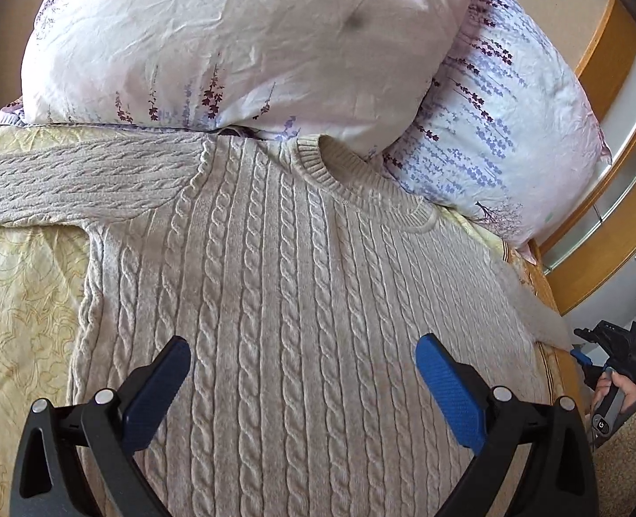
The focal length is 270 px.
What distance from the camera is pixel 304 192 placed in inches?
10.42

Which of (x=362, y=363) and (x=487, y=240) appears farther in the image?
(x=487, y=240)

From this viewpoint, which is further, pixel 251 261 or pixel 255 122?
pixel 255 122

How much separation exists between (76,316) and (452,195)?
442mm

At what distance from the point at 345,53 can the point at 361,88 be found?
44mm

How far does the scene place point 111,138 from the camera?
20.7 centimetres

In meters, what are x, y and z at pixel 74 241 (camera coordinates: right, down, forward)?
(-0.171, -0.013, 0.135)

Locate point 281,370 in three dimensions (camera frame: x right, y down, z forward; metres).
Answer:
(-0.021, 0.066, 0.150)

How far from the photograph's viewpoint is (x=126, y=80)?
0.165 m

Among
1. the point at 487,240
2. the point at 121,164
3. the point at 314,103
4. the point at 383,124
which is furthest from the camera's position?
the point at 487,240

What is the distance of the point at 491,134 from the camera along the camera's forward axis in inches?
11.27

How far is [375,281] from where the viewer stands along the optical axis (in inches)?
9.14

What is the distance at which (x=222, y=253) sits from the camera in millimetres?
186

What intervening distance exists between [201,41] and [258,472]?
1.008ft

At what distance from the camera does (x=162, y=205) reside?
18.8 cm

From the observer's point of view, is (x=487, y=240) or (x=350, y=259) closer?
(x=350, y=259)

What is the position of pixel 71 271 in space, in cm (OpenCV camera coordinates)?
(-16.0, 0.8, 12.3)

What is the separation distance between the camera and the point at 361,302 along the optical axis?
0.209 metres

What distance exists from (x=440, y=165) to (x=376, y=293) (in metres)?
0.230

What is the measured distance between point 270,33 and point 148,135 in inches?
6.52

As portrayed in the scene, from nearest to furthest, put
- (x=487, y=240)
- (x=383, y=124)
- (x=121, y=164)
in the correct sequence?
(x=121, y=164) < (x=383, y=124) < (x=487, y=240)

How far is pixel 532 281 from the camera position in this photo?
0.428 m

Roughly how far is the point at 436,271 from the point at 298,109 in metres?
0.225
